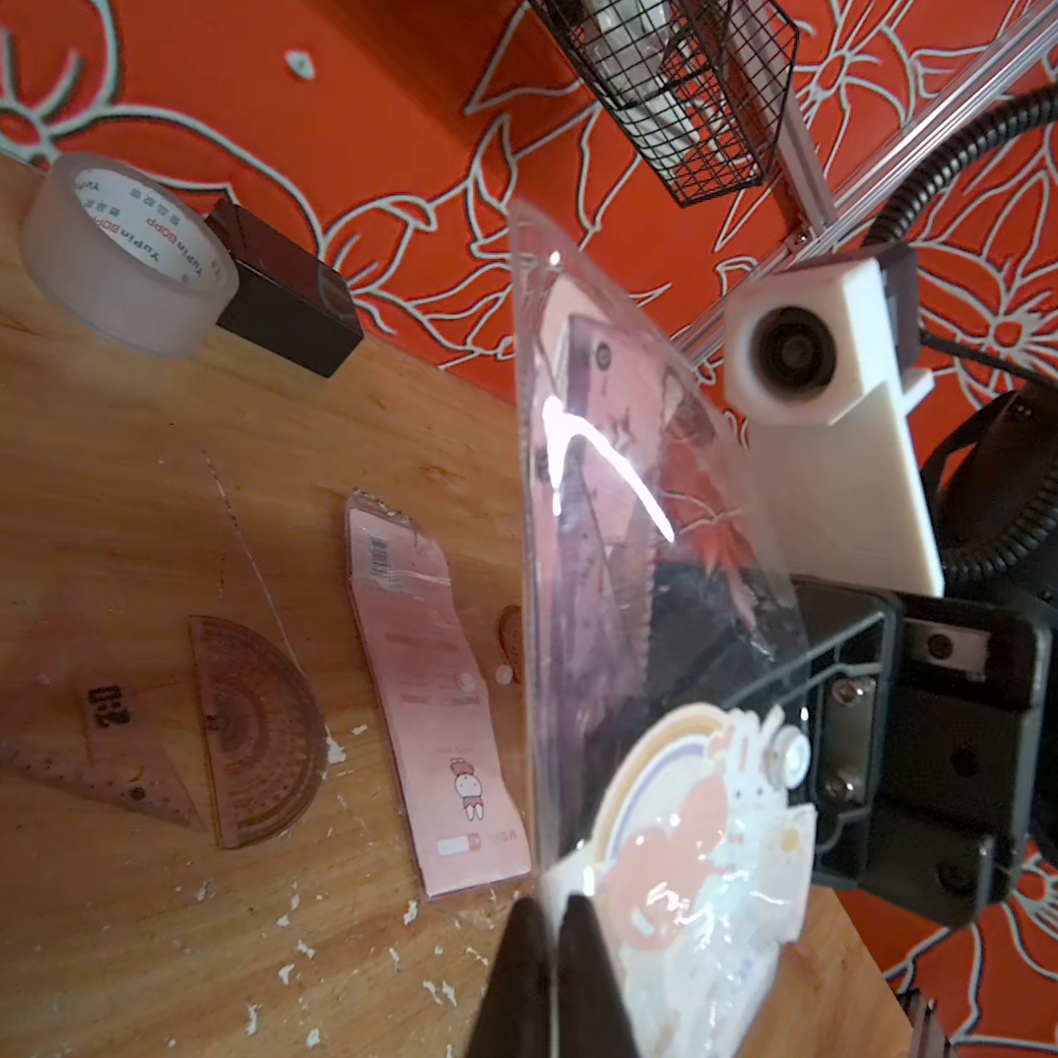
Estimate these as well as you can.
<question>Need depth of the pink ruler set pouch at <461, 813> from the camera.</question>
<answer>34.6 centimetres</answer>
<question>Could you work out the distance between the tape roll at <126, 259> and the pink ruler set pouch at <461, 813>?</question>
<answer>31.8 centimetres</answer>
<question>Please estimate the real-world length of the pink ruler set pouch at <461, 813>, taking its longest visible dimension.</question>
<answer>22.2 centimetres</answer>
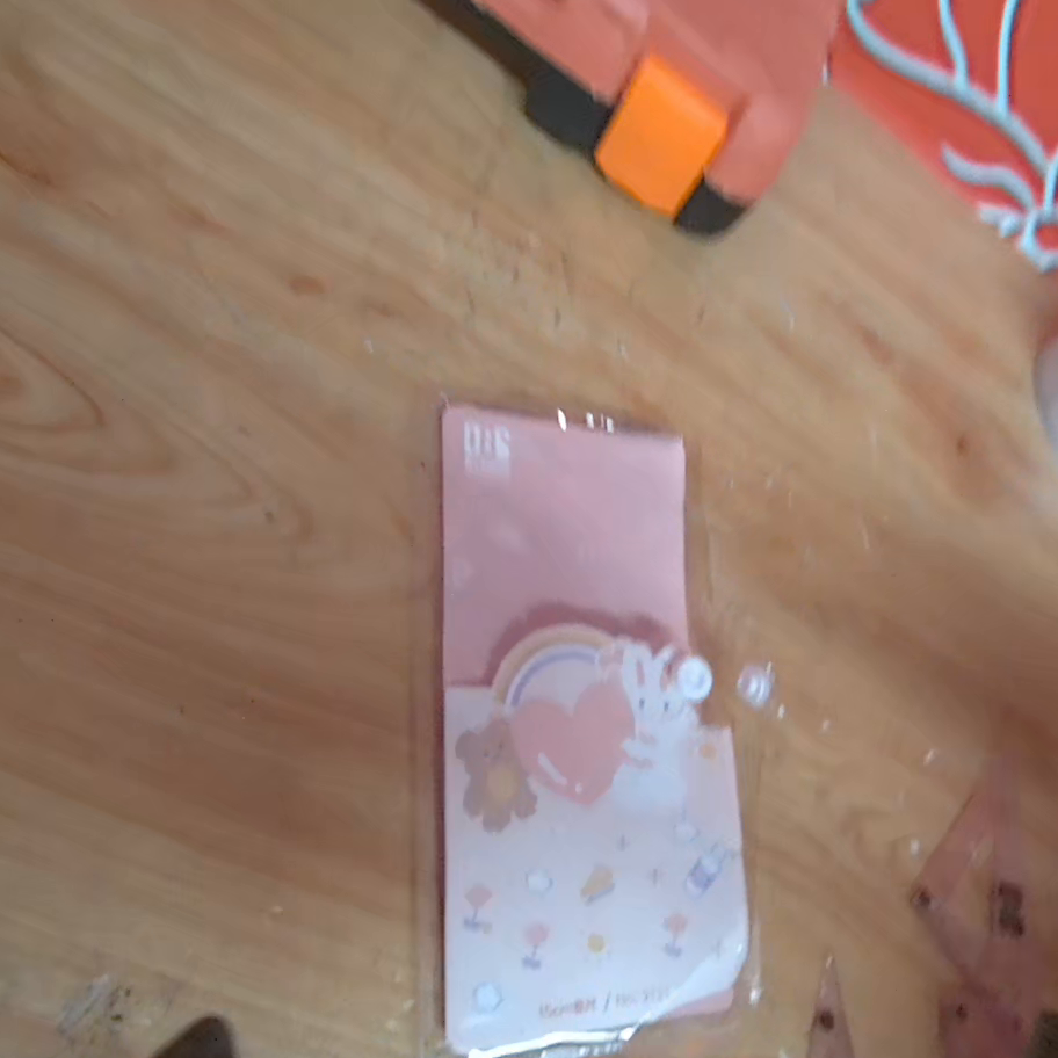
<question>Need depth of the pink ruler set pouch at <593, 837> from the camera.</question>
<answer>20.5 centimetres</answer>
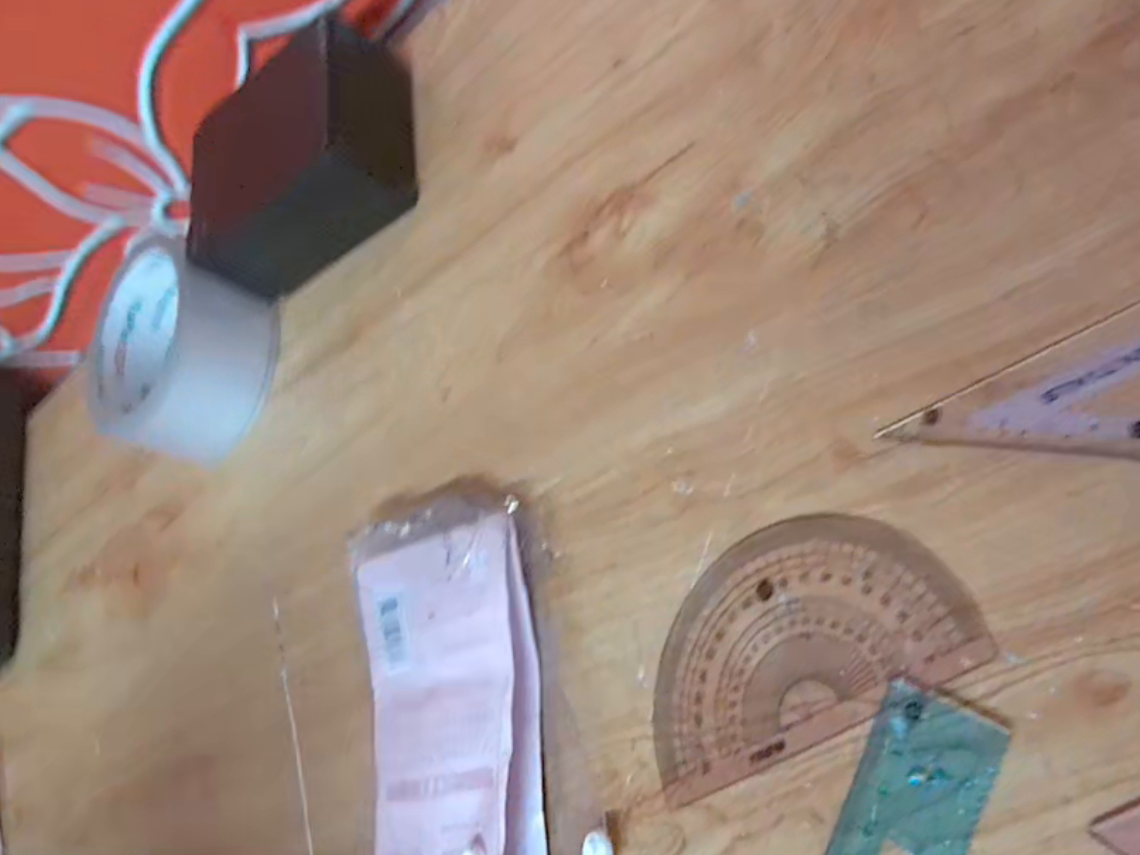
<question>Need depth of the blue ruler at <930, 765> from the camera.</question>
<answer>23.1 centimetres</answer>
